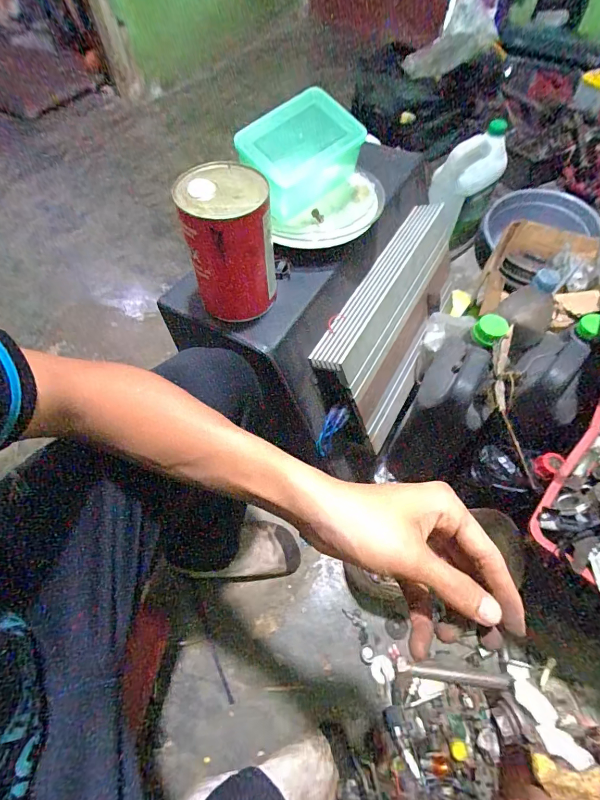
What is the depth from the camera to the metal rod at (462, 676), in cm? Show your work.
Edges: (397, 668), (512, 684)
Real size across the view ~ 6.0 cm
Apparent size = sqrt((512 - 397)**2 + (684 - 668)**2) = 116 px
Focal length ~ 380 px
Depth = focal length * real size / apparent size = 380 * 6.0 / 116 = 19.7 cm
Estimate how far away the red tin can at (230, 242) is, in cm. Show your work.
Edges: (212, 162), (256, 319)
Real size across the view ~ 20.0 cm
Apparent size = sqrt((256 - 212)**2 + (319 - 162)**2) = 163 px
Depth = focal length * real size / apparent size = 380 * 20.0 / 163 = 46.6 cm
